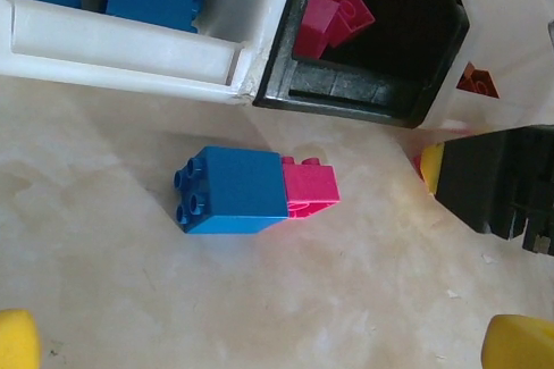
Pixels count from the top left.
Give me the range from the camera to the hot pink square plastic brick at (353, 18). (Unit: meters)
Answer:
Somewhere near 0.296 meters.
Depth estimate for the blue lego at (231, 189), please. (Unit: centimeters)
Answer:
The camera is 19.1 centimeters from the blue lego at (231, 189).
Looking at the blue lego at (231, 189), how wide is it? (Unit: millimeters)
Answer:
About 48 millimeters, judging by the image.
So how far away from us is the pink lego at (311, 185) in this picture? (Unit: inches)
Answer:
8.4 inches, roughly.
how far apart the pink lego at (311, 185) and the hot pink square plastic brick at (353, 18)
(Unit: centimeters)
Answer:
Somewhere around 14.1 centimeters.
